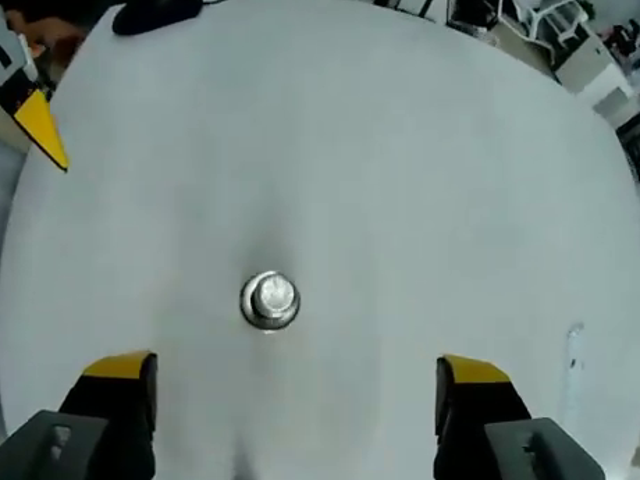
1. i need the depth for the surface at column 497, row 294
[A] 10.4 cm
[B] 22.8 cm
B
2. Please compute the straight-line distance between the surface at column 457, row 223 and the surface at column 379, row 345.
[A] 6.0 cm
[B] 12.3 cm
B
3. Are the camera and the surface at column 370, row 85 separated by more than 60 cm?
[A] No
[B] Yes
A
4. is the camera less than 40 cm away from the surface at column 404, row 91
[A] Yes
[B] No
A
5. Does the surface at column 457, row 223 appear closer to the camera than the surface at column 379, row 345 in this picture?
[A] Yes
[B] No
B
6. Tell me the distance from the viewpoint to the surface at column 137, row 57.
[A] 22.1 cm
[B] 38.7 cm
A
